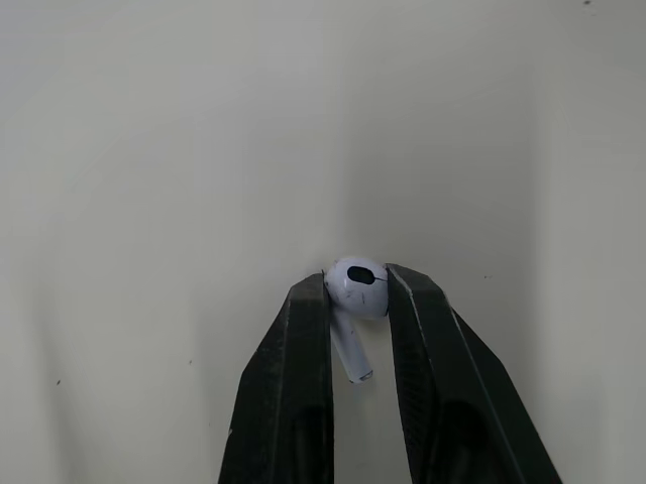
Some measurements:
point [390, 238] camera depth = 100 mm
point [523, 225] z distance from camera = 101 mm
3D distance between point [407, 253] and point [390, 238] = 6 mm
point [338, 154] camera depth = 98 mm
